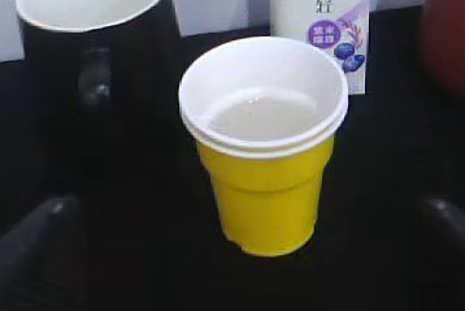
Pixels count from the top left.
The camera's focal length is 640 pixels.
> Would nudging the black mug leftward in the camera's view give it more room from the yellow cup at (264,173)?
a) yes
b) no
a) yes
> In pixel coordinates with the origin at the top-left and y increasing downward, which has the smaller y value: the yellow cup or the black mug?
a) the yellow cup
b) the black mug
b) the black mug
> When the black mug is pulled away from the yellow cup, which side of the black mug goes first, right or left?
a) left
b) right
a) left
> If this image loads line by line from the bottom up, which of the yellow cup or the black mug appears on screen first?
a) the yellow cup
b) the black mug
a) the yellow cup
